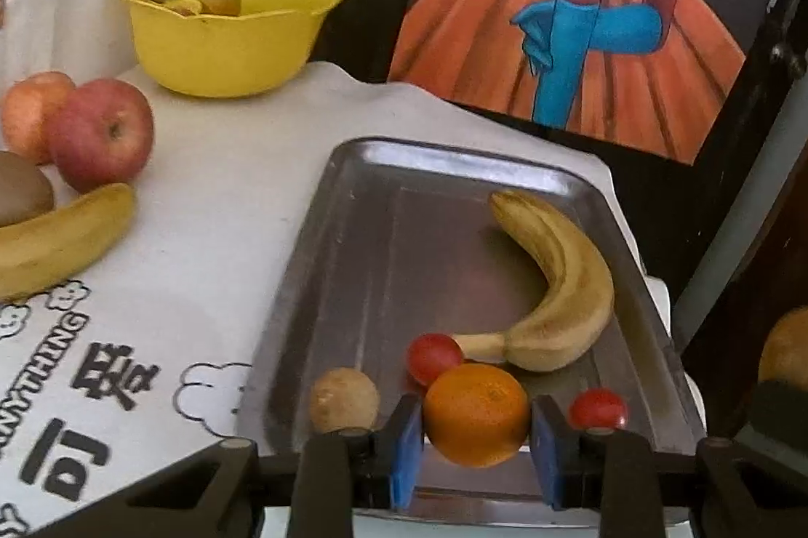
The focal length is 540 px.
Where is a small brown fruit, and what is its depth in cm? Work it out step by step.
Location: (344, 400)
Edge pixels: (308, 400), (380, 400)
Size in pixels = 380 - 308 = 72 px
True size ≈ 2.8 cm
Distance from the camera = focal length × true size / size in pixels = 540 × 2.8 / 72 = 21.0 cm
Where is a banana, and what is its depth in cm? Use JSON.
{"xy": [561, 277], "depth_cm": 29.0}
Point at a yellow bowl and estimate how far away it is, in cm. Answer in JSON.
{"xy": [230, 41], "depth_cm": 35.5}
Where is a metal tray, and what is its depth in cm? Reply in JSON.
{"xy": [357, 241], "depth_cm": 31.5}
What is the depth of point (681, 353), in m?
1.164
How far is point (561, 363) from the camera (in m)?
0.259
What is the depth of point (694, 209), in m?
1.068
